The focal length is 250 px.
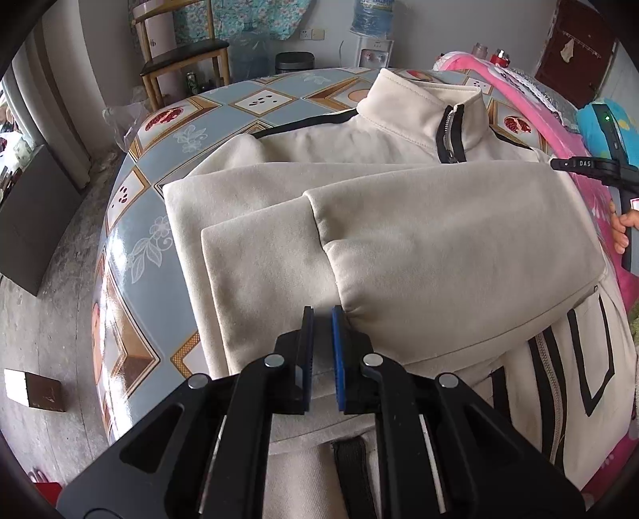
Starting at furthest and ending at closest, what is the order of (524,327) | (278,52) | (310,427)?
(278,52)
(524,327)
(310,427)

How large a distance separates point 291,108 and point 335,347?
0.893ft

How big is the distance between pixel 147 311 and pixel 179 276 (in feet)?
0.11

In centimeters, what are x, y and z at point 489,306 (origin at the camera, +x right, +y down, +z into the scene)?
(11.1, 3.4, 13.2)

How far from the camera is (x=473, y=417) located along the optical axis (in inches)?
2.00

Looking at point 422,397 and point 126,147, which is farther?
point 126,147

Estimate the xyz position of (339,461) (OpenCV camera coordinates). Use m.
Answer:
(0.009, 0.107, 0.094)

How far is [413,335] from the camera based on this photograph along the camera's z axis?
0.12m

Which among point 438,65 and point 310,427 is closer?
point 310,427

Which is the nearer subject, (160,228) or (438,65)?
(160,228)

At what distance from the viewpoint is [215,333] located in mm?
115

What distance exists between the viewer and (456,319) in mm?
126

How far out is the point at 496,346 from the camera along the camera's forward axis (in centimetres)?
12.3

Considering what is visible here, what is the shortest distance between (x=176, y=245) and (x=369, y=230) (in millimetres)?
126

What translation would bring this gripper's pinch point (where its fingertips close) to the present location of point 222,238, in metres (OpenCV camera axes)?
(-0.057, -0.044, 0.005)

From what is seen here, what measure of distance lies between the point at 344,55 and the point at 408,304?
1873mm

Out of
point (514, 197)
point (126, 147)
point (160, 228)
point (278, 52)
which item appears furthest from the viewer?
point (278, 52)

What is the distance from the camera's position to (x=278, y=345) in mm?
90

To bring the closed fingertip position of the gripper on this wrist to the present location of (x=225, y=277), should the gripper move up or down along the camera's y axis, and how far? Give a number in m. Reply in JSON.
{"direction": "up", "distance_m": 0.023}

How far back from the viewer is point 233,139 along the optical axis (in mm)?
190

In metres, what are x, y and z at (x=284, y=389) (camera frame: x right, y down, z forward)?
(-0.012, 0.043, 0.070)

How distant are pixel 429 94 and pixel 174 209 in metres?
0.25

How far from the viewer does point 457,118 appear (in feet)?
0.65

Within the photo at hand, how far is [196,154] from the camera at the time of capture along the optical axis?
0.21 metres

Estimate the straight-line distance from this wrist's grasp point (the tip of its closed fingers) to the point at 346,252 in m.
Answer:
0.04

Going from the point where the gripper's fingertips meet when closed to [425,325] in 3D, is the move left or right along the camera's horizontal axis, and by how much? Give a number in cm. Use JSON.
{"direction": "right", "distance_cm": 5.8}

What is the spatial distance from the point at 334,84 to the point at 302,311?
333mm
